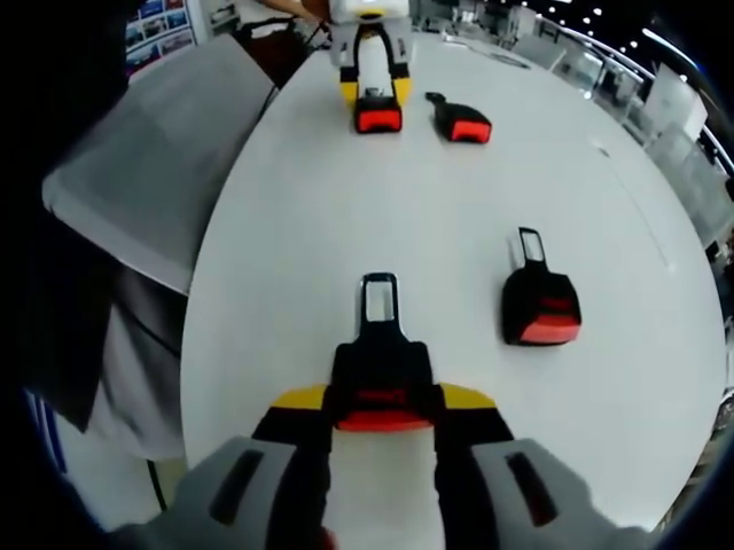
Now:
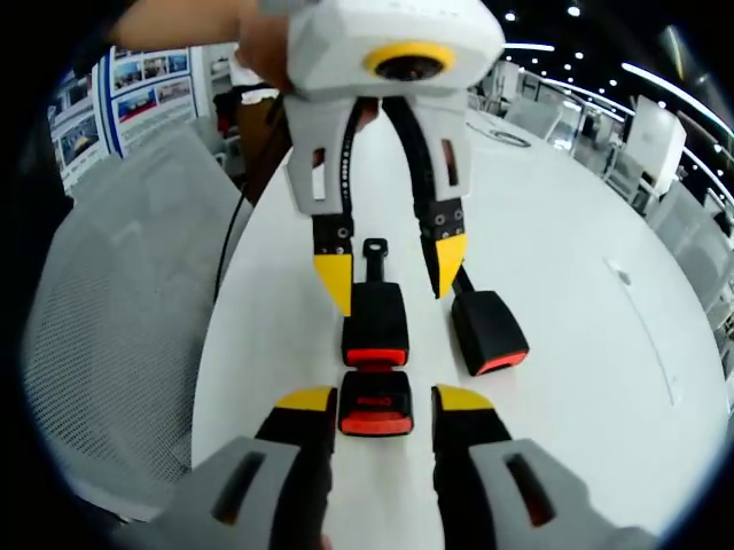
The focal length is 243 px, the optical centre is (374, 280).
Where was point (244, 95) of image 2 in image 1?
[254, 30]
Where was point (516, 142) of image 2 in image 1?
[516, 64]
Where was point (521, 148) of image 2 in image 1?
[520, 69]
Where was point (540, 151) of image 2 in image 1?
[539, 74]
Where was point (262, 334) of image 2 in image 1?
[292, 133]
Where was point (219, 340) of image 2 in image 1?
[257, 144]
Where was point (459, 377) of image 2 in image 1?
[440, 143]
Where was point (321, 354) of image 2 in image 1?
[337, 133]
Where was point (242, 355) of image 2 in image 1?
[275, 145]
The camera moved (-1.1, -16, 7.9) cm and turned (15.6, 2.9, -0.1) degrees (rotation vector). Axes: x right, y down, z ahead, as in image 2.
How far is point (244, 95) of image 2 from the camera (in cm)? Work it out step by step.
In image 1: (254, 30)
Lens distortion: too large to triangulate
Estimated depth ≈ 71.4 cm
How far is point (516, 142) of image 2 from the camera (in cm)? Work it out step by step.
In image 1: (516, 64)
Lens distortion: too large to triangulate
Estimated depth ≈ 70.2 cm
